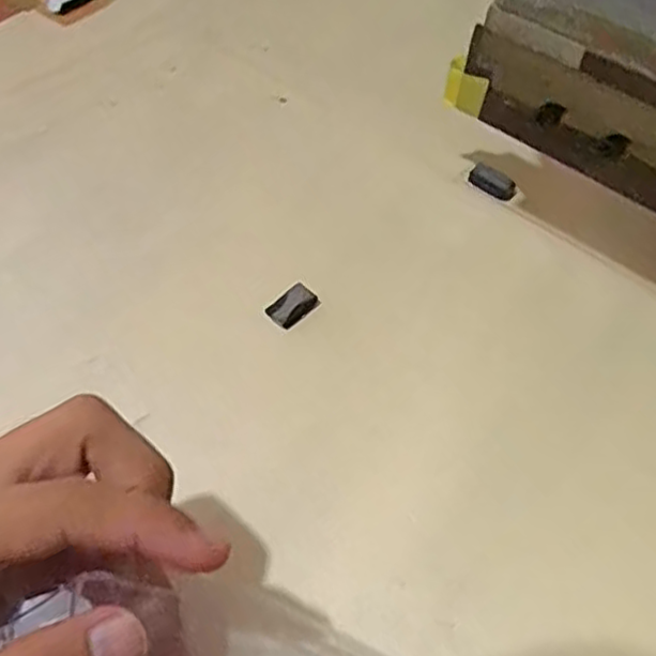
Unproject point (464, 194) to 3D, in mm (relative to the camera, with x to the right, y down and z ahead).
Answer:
(73, -72, 393)

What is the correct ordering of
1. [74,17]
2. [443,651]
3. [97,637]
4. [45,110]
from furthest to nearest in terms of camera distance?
1. [74,17]
2. [45,110]
3. [443,651]
4. [97,637]

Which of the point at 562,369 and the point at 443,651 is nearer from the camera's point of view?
the point at 443,651

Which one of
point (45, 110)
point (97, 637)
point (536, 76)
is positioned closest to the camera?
point (97, 637)

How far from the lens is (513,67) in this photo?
0.301 meters

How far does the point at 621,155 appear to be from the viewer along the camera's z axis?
0.994 ft

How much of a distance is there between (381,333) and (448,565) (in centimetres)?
10.7

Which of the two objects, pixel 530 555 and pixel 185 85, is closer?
pixel 530 555

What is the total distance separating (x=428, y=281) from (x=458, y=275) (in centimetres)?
1.6

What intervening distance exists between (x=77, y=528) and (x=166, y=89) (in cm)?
31.0

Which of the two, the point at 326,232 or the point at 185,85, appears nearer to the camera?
the point at 326,232

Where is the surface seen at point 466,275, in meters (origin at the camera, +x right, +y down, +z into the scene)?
(0.067, -0.026, 0.357)

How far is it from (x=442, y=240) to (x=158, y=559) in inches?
9.20

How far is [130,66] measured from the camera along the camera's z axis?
1.416ft

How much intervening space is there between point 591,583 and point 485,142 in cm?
24.8

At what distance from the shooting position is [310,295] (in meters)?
0.342

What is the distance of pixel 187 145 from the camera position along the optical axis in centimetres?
41.6

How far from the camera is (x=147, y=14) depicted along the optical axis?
1.544ft

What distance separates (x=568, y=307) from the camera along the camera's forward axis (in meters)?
0.346

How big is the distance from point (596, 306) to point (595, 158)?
71 mm

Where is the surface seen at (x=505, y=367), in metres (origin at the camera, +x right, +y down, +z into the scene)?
(0.076, 0.017, 0.320)

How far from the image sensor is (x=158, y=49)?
44.4cm

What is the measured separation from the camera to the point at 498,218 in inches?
15.11
